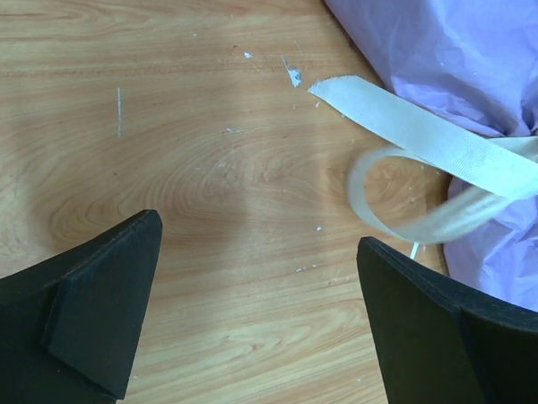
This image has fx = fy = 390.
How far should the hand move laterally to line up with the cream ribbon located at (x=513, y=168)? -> right by 14 cm
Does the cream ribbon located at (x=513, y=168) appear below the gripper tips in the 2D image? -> no
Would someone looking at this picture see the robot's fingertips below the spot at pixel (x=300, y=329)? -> no
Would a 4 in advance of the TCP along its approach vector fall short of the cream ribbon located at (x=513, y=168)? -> no
